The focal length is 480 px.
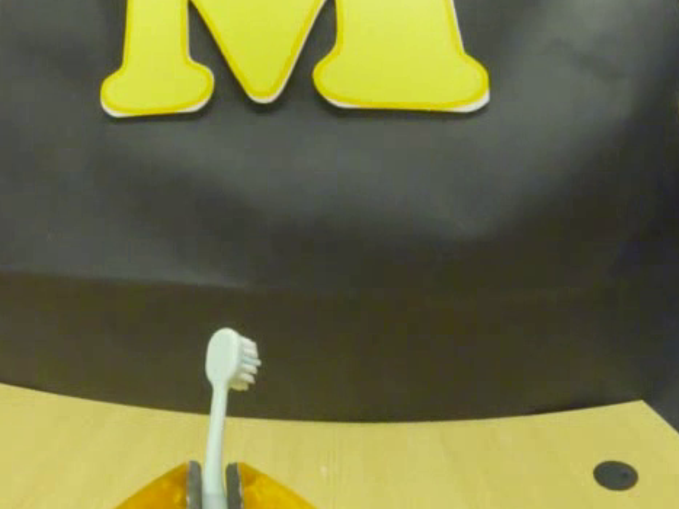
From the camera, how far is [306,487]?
0.348 metres

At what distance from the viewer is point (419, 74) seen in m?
0.368

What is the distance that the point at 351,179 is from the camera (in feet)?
1.273

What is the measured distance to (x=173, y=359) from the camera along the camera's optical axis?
1.388ft

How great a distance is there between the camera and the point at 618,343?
1.440 ft

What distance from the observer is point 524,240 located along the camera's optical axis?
397 millimetres

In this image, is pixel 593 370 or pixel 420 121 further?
pixel 593 370

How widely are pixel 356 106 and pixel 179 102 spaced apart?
0.509 feet

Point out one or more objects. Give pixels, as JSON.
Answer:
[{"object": "toothbrush", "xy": [221, 413]}]

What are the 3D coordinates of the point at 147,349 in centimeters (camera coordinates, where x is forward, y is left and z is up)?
(41.8, 18.4, -10.7)

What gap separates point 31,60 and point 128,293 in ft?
0.959

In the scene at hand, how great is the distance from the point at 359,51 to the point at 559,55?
0.606 feet

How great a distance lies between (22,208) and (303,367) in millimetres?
331

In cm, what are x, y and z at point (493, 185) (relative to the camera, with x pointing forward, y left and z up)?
(38.5, -13.5, 6.6)

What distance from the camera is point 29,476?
29.2 centimetres

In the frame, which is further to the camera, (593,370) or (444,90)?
(593,370)

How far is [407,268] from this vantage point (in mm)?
404

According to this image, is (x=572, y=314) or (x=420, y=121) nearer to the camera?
(x=420, y=121)
